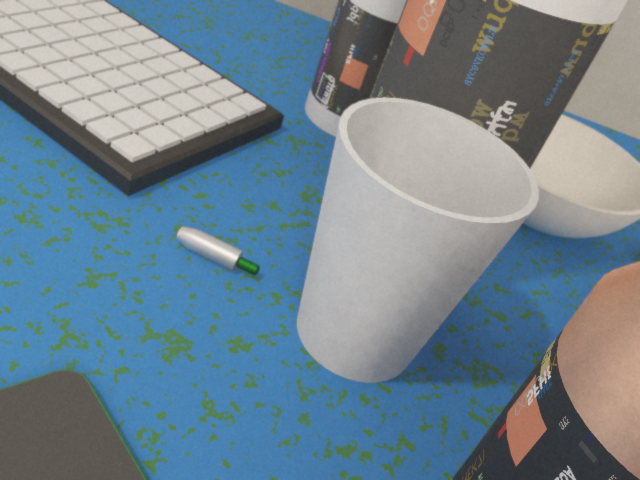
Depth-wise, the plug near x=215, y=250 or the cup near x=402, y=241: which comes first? cup
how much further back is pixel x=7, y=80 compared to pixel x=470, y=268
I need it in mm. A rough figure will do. 121
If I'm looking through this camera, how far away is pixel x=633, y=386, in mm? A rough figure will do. 158
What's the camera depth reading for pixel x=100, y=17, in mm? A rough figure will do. 464
